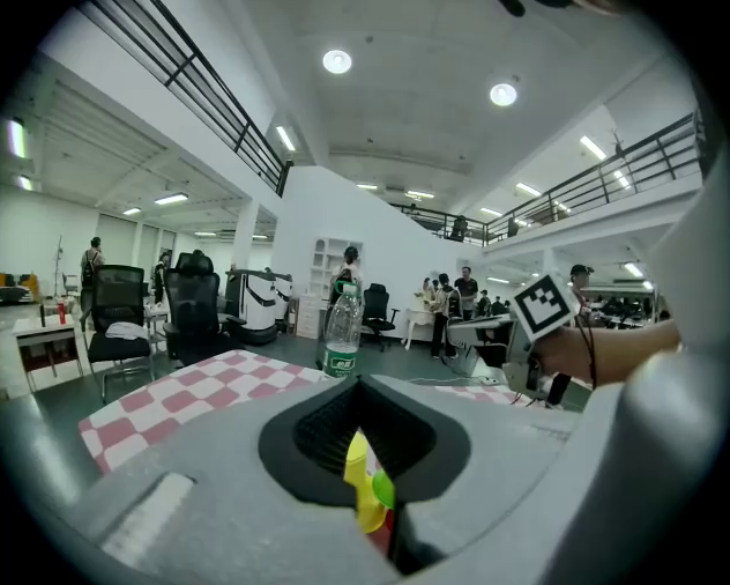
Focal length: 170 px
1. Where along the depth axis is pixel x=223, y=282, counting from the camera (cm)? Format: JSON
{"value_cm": 508.1}
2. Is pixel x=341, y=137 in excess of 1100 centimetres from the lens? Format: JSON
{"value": false}
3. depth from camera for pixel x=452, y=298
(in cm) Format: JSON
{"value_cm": 267.3}
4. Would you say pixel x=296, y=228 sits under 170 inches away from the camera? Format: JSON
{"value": true}
